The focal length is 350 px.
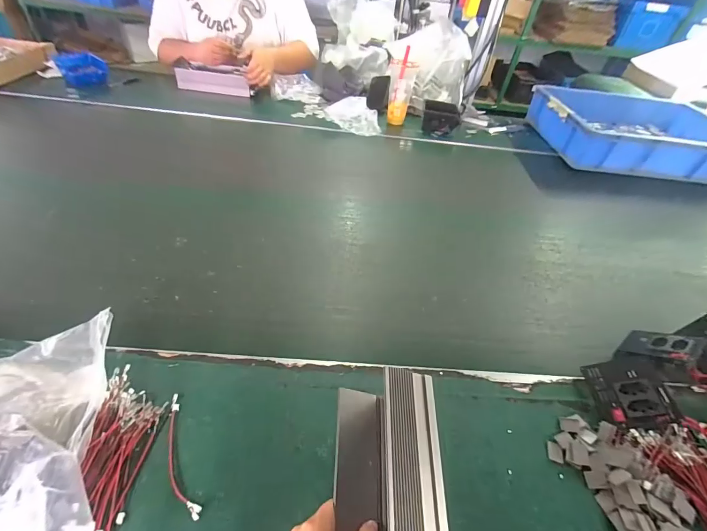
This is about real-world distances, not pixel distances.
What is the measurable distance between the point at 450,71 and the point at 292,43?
547 millimetres

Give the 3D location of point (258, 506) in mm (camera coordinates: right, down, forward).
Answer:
(-104, 263, 383)

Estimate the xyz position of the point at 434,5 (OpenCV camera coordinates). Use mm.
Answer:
(321, -1025, 1385)

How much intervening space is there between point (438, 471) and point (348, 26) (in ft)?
5.429

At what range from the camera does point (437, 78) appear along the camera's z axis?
1.220 metres

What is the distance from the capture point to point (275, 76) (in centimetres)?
120.4

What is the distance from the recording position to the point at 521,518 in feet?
1.357

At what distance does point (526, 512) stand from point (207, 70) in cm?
138.0

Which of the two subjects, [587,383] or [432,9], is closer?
[587,383]

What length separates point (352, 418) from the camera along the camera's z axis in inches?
16.17

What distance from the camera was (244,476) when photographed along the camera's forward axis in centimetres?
40.3

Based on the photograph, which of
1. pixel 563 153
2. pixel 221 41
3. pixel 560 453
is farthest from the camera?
pixel 221 41

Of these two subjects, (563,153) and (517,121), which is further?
(517,121)

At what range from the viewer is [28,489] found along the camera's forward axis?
0.967ft

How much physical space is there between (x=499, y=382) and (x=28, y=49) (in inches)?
66.59

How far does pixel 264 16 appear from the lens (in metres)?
1.196

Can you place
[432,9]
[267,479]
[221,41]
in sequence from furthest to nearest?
[432,9] → [221,41] → [267,479]

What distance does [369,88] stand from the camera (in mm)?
1245

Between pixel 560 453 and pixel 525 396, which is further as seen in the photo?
pixel 525 396

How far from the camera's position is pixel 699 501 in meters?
0.433

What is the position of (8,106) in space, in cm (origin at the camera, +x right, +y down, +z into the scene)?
(-113.2, -52.2, 115.1)

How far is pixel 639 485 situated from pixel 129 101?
153.3 cm

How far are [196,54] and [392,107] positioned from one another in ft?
2.235
